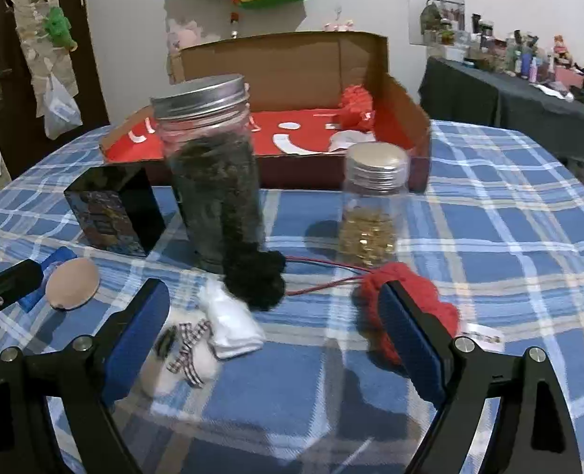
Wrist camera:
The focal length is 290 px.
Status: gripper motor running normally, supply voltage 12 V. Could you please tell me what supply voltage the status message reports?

The reported supply voltage is 12 V.

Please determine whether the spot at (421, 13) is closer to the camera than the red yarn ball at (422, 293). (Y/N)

N

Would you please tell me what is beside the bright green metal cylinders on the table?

The metal cylinders on the table are actually silvery grey rather than bright green.

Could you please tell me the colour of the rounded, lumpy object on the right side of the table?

It is red.

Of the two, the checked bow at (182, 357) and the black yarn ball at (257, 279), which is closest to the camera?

the checked bow

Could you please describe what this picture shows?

A worn tabletop holds metallic cylinders, a few rounded and crumpled items, and a wide box-like object towards the back, with dark gripper parts at the edges of the view.

